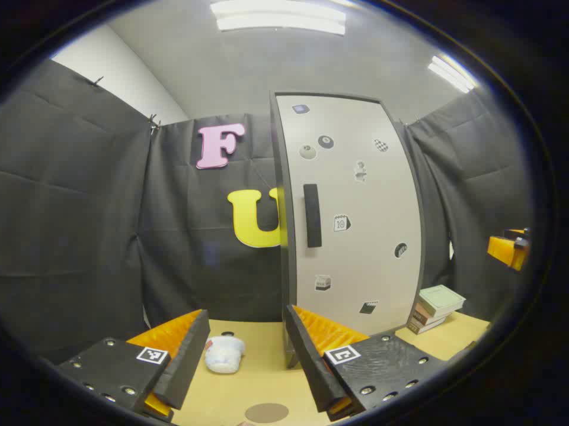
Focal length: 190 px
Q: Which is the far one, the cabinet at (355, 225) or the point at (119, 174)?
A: The point at (119, 174) lies farther out.
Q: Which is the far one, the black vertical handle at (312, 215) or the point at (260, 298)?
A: The point at (260, 298) lies farther out.
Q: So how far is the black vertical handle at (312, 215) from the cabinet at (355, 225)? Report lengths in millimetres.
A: I get 107 mm.
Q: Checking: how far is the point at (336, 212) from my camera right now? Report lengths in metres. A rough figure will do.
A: Maybe 0.43 m.
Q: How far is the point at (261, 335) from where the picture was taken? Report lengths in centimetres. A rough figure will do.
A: Roughly 70 cm from the viewpoint.
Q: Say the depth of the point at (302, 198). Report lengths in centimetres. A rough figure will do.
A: Approximately 44 cm.
